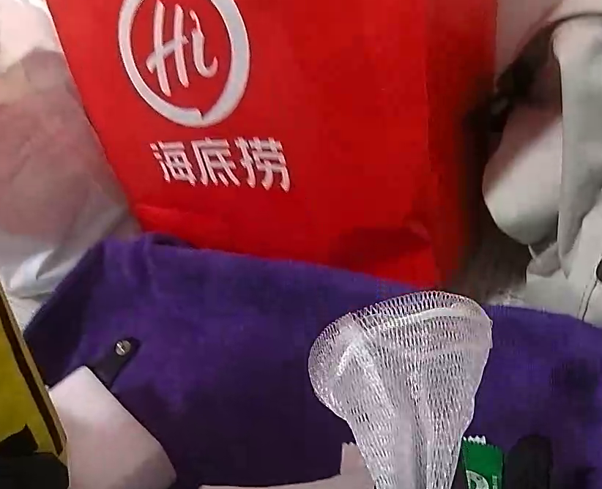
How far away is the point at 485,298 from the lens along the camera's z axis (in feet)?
0.783

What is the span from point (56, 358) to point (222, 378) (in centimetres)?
13.0

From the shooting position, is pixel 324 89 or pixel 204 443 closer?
pixel 324 89

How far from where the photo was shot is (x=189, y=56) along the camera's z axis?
0.196 metres

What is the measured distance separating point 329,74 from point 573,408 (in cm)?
16.5

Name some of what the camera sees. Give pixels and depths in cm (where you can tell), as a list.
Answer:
- white foam block (108, 434): 18.3 cm
- white foam net sleeve (408, 375)

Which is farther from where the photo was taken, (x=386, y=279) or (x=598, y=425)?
(x=386, y=279)

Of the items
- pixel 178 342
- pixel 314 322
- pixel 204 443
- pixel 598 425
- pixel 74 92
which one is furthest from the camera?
pixel 74 92

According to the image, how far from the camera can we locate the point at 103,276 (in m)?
0.300

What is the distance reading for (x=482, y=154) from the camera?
0.226 m

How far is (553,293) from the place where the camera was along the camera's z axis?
181mm

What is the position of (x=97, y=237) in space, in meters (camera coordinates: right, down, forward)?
(-0.160, -0.013, 0.329)

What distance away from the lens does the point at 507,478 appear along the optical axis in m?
0.148

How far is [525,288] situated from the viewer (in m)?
0.231

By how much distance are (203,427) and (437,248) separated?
146 millimetres

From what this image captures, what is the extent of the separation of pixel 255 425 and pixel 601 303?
169 millimetres

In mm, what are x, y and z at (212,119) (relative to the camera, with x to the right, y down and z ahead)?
(-45, -62, 214)

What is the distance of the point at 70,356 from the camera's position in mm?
272
